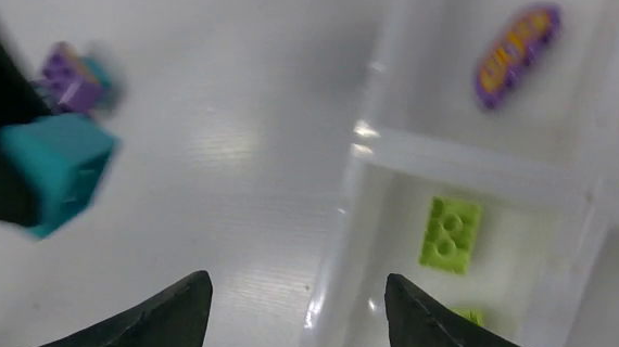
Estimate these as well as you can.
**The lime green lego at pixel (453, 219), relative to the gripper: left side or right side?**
Right

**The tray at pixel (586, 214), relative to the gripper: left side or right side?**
Right

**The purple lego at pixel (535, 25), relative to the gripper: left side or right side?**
Right

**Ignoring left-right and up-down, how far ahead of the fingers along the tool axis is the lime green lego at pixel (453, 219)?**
10.0 centimeters

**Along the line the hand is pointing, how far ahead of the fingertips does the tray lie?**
5.1 centimeters

